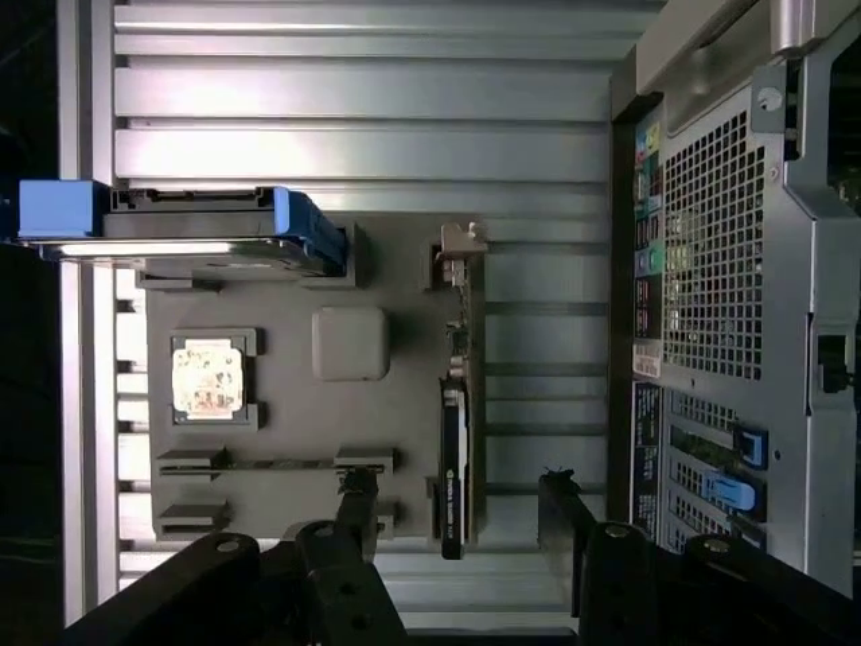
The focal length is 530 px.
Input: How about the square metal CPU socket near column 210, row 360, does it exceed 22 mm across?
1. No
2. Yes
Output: 2
